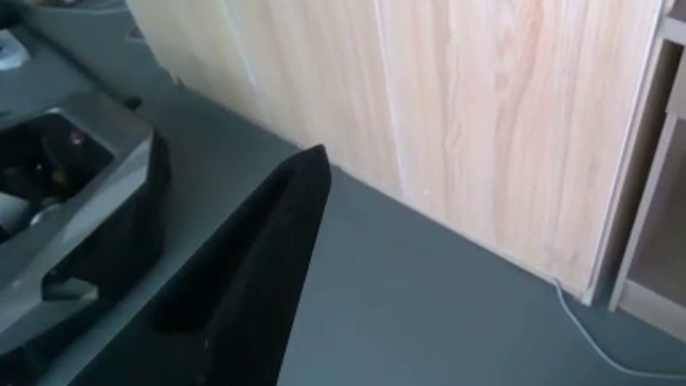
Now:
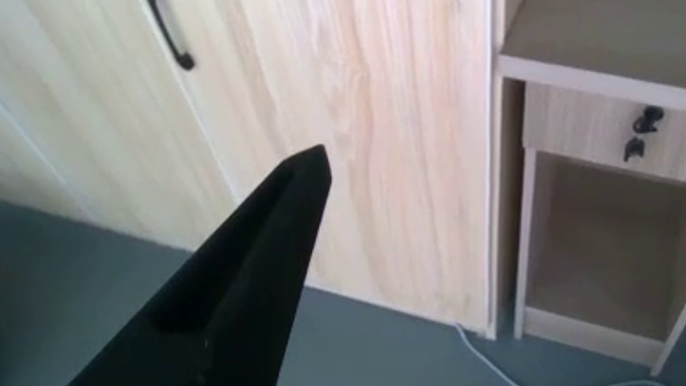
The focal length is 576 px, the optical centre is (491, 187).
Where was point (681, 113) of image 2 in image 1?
out of view
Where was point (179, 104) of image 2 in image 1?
[370, 26]
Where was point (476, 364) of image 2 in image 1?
[567, 324]
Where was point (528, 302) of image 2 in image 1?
[630, 275]
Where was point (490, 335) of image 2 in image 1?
[586, 301]
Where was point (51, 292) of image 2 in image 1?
[223, 175]
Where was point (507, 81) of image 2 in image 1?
[667, 43]
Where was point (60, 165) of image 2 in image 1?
[256, 68]
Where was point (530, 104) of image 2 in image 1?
[684, 69]
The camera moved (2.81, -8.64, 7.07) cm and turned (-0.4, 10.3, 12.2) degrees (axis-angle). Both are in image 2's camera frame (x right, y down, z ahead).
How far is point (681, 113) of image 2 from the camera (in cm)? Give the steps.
Match in image 1: out of view, so can't triangulate
Depth by eye: about 61.6 cm
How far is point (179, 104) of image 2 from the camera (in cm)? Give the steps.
Match in image 1: (370, 26)
Lens distortion: small
Without the rotation = (370, 26) rotated by (0.4, -10.3, -12.2) degrees = (222, 54)
Parallax in y = 54 - 104 = -50 px
Pixels from centre = 54 - 187 = -133 px
Depth = (focal length * move down - pixels from centre * move ahead) / parallax = (576 * (-8.64) - (-133) * 7.07) / (-50) = (-4976.64 - (-940.31)) / (-50) = -4036.33 / (-50) = 80.7 cm
